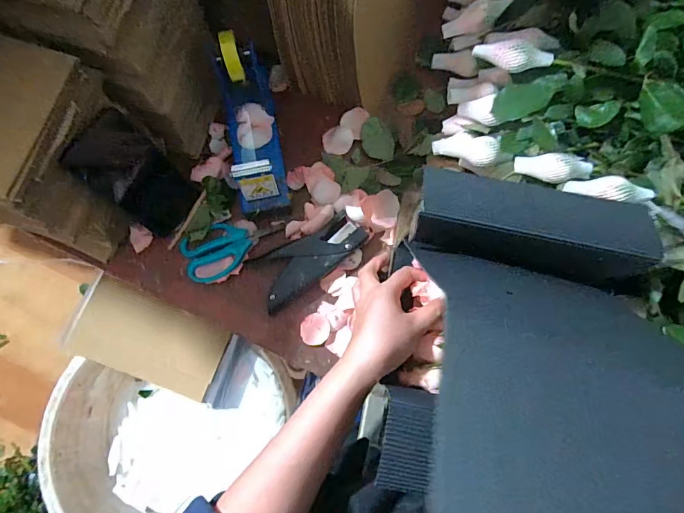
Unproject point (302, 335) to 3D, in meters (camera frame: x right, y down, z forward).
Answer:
(-0.049, 0.097, 0.513)

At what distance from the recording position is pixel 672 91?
0.40 meters

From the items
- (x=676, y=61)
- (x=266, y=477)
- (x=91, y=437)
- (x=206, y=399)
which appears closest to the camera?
(x=266, y=477)

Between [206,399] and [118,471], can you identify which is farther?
[118,471]

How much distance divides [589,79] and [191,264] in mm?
511

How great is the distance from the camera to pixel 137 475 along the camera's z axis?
3.427 feet

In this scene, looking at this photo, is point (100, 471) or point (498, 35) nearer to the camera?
point (498, 35)

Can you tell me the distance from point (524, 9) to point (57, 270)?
151.2 cm

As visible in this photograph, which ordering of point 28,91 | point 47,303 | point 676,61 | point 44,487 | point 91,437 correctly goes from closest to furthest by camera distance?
point 28,91 → point 676,61 → point 44,487 → point 91,437 → point 47,303

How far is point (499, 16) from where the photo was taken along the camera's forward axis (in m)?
0.50

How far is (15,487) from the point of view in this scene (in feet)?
3.47

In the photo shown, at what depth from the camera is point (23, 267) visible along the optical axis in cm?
136.1

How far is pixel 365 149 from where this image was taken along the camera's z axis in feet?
1.84

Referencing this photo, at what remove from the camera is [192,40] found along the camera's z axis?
49.0cm

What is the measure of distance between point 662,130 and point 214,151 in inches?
19.84

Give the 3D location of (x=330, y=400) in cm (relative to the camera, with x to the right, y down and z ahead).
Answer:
(-1.0, 12.5, 36.5)

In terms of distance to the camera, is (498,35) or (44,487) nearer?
(498,35)

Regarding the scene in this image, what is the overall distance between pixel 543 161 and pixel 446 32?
202 millimetres

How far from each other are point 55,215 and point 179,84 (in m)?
0.20

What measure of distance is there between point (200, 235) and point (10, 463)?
41.26 inches

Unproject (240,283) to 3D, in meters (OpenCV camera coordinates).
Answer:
(-0.129, 0.035, 0.536)

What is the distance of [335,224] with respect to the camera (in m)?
0.53

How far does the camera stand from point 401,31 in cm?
56.9
